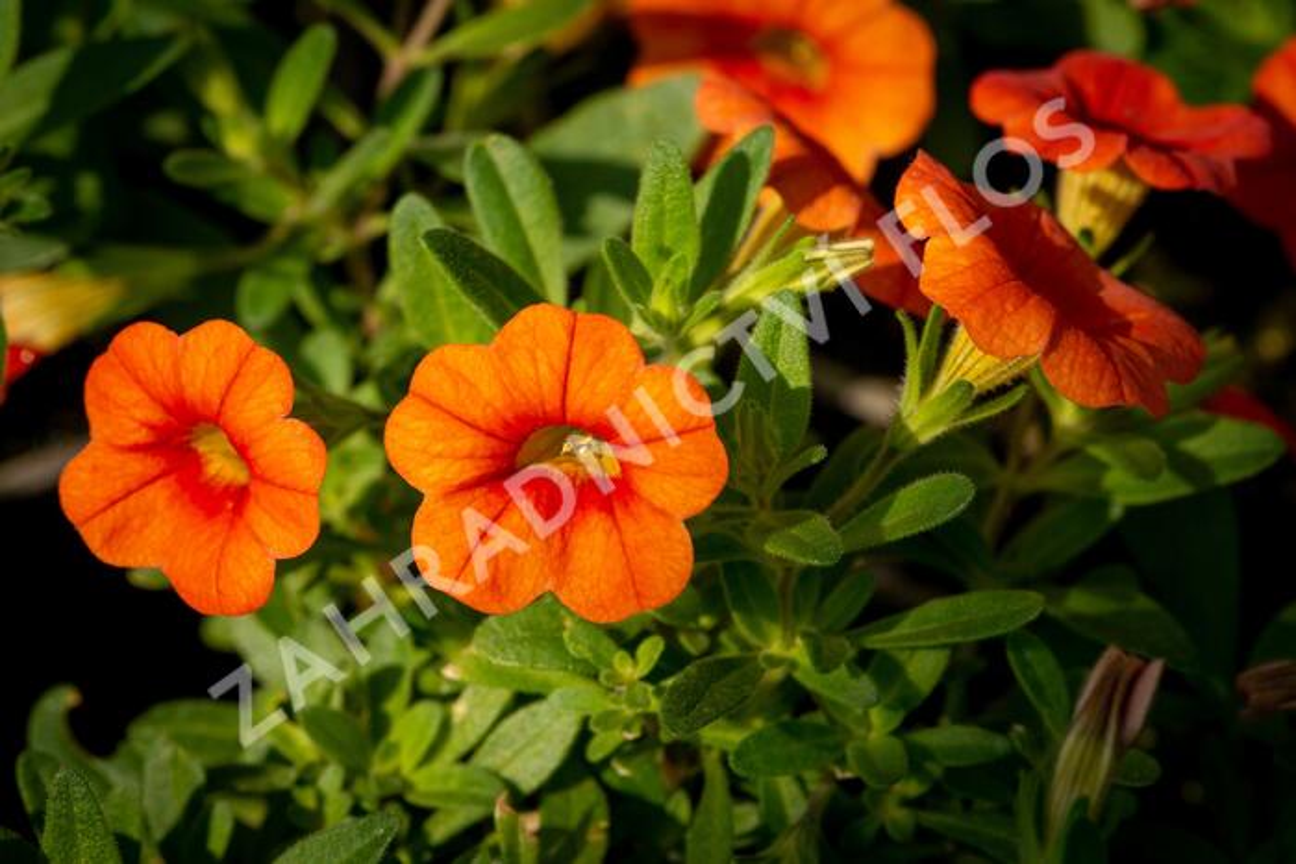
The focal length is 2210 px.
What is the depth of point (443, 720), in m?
0.219
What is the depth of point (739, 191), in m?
0.207
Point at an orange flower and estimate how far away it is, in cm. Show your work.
Location: (558, 465)
Endpoints: (398, 406), (687, 517)
Span in the image = √((687 - 398)² + (517 - 406)²) = 310 px
Actual span ≈ 2.5 cm
Distance = focal length × actual span / span in the image = 2210 × 2.5 / 310 = 17.8 cm
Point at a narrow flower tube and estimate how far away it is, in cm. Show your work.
Location: (1100, 733)
Endpoints: (1052, 837), (1137, 657)
Span in the image = √((1137 - 1052)² + (837 - 657)²) = 199 px
Actual span ≈ 1.8 cm
Distance = focal length × actual span / span in the image = 2210 × 1.8 / 199 = 20.0 cm
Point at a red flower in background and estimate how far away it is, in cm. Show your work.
Location: (1041, 296)
Endpoints: (897, 193), (1185, 382)
Span in the image = √((1185 - 897)² + (382 - 193)²) = 344 px
Actual span ≈ 2.9 cm
Distance = focal length × actual span / span in the image = 2210 × 2.9 / 344 = 18.6 cm
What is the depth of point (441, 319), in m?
0.219
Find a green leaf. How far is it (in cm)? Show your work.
Location: (1185, 461)
Endpoints: (1039, 487), (1282, 441)
Span in the image = √((1282 - 1039)² + (487 - 441)²) = 247 px
Actual span ≈ 2.5 cm
Distance = focal length × actual span / span in the image = 2210 × 2.5 / 247 = 22.4 cm
